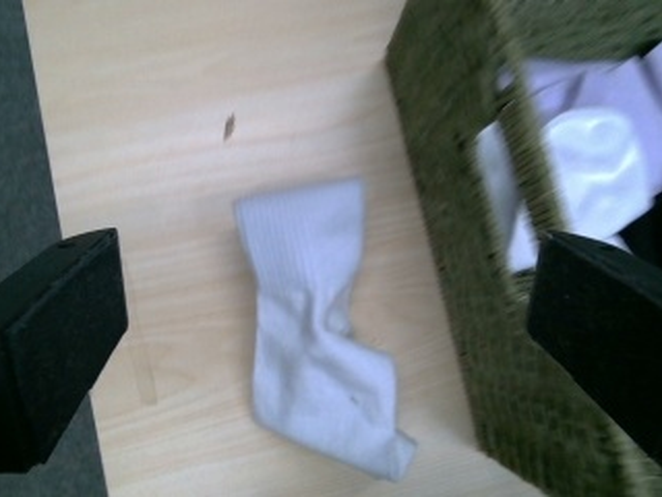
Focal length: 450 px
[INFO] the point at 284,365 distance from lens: 25.1 cm
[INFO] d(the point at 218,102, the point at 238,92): 1.5 cm
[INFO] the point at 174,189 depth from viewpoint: 27.0 cm
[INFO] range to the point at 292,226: 23.7 cm
